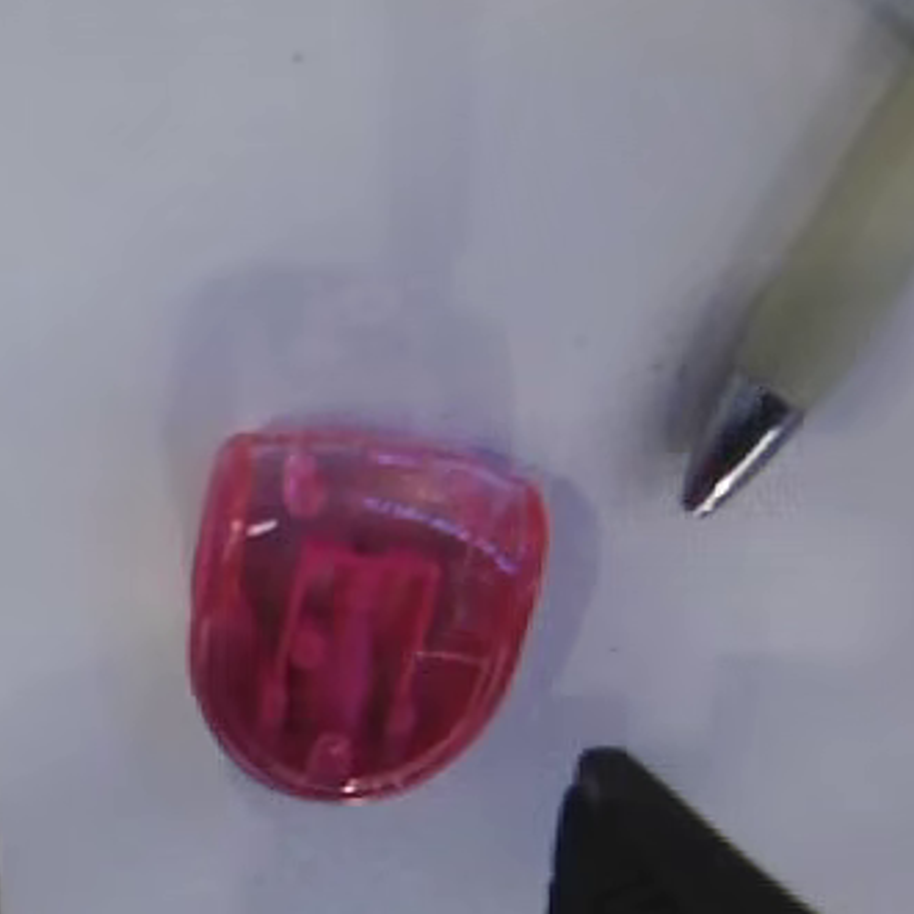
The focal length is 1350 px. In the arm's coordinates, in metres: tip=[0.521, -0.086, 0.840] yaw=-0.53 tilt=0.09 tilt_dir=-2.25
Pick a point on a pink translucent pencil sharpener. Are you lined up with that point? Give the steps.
Pink translucent pencil sharpener: at (365, 611)
Spot straight below the gripper: (265, 622)
Error right in the image ≈ 0.011 m
Error up in the image ≈ 0.001 m
Image right, in the arm's axes = (cos(yaw), sin(yaw)) = (cos(-0.53), sin(-0.53)) = (0.863, -0.506)
Image up, in the arm's axes = (-sin(yaw), cos(yaw)) = (0.506, 0.863)
Move = error right × image right + error up × image up = 0.011 × (0.863, -0.506) + 0.001 × (0.506, 0.863) = (0.010, -0.005) m
New position = tip + move = (0.521, -0.086) + (0.010, -0.005) = (0.531, -0.091) m
Distance to move = √(0.010² + (-0.005)²) = 0.011 m
Lined up (within 0.02 m)? 0.011 < 0.02, so yes
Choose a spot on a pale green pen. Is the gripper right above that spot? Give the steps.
Pale green pen: at (827, 288)
Spot straight below the gripper: (265, 622)
Error right in the image ≈ 0.057 m
Error up in the image ≈ 0.033 m
Image right, in the arm's axes = (cos(yaw), sin(yaw)) = (cos(-0.53), sin(-0.53)) = (0.863, -0.506)
Image up, in the arm's axes = (-sin(yaw), cos(yaw)) = (0.506, 0.863)
Move = error right × image right + error up × image up = 0.057 × (0.863, -0.506) + 0.033 × (0.506, 0.863) = (0.066, 0.000) m
New position = tip + move = (0.521, -0.086) + (0.066, 0.000) = (0.587, -0.086) m
Distance to move = √(0.066² + 0.000²) = 0.066 m
Lined up (within 0.02 m)? 0.066 ≥ 0.02, so no
